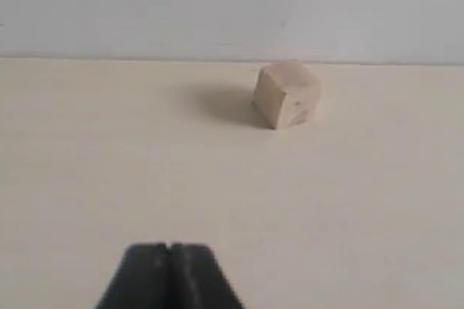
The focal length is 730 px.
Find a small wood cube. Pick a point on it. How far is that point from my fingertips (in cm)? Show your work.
Where the fingertips would meet: at (177, 298), depth ≈ 12.0 cm
Small wood cube: at (286, 92), depth ≈ 59.5 cm
Ahead = object depth - fingertip depth = 59.5 - 12.0 = 47.5 cm
Right of the fingertips ≈ 9.6 cm
Down from the fingertips ≈ -4.1 cm
Distance = sqrt(ahead^2 + right^2 + down^2) = sqrt(47.5^2 + 9.6^2 + (-4.1)^2) = 48.6 cm
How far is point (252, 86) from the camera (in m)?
0.657
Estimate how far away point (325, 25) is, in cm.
67.4
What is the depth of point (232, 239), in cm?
52.2
